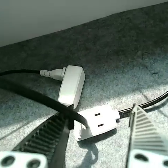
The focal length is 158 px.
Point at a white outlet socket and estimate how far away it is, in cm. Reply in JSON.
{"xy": [97, 120], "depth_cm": 18.0}
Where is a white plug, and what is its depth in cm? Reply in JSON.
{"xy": [71, 85], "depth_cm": 18.5}
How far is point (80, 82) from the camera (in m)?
0.192
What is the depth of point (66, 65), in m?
0.228
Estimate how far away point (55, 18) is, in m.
0.232
